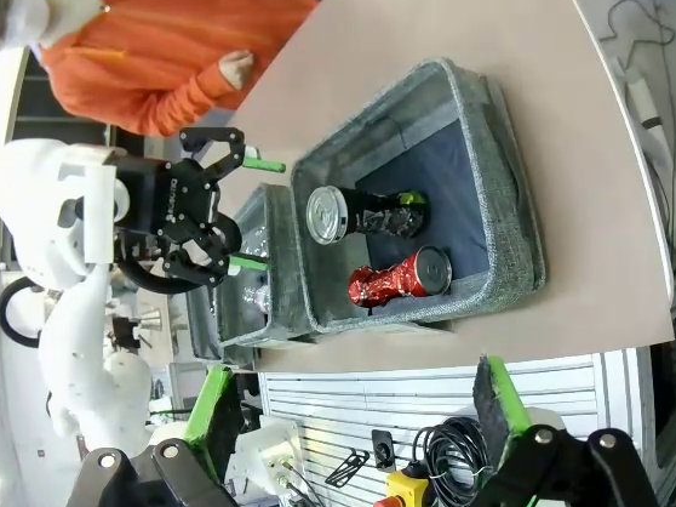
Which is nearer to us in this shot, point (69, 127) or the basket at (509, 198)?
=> the basket at (509, 198)
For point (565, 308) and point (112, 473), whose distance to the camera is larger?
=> Point (565, 308) is further away.
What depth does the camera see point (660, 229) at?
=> About 27.6 centimetres.
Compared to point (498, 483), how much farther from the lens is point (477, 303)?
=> It's 25.6 centimetres farther away.
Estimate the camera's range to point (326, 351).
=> Maybe 67.5 centimetres.
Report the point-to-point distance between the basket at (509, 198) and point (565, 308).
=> approx 10.9 centimetres
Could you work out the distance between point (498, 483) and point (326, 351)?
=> Roughly 60.7 centimetres in a straight line.
